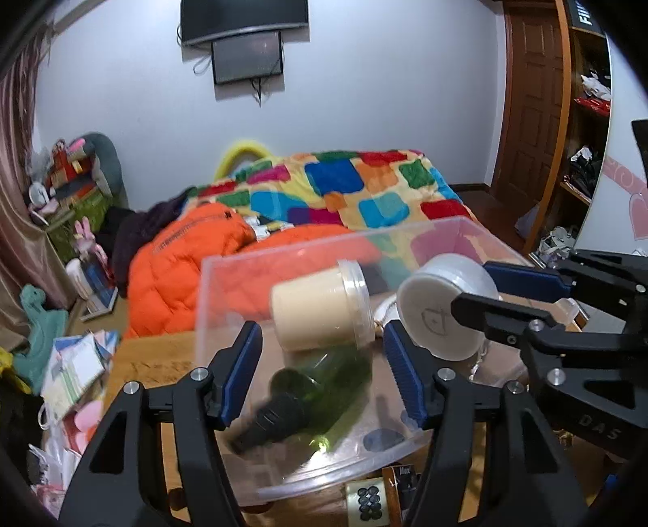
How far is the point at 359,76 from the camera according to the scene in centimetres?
126.1

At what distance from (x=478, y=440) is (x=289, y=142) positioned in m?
1.642

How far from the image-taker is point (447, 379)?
0.233 feet

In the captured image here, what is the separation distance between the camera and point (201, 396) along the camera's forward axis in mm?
64

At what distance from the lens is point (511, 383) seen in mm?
62

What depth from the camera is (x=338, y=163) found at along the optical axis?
0.741 meters

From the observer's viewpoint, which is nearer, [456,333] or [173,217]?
[456,333]

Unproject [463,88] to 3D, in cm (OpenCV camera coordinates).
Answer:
(111.6, -138.6, 139.6)

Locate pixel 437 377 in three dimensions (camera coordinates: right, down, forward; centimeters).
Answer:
(3.9, 4.0, 7.3)

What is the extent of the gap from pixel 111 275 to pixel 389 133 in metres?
1.822

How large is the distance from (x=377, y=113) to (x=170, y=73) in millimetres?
1377

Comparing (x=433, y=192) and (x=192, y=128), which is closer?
(x=433, y=192)

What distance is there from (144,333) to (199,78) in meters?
1.491

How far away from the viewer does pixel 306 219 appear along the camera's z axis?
65.6 centimetres

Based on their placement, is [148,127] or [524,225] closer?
[148,127]

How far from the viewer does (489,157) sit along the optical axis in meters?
1.874

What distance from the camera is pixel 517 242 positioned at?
4.611 ft

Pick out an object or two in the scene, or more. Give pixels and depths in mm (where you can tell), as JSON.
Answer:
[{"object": "clear plastic storage bin", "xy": [211, 292]}, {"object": "translucent lid", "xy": [358, 302], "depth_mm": 158}, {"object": "black cap", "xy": [278, 417]}]
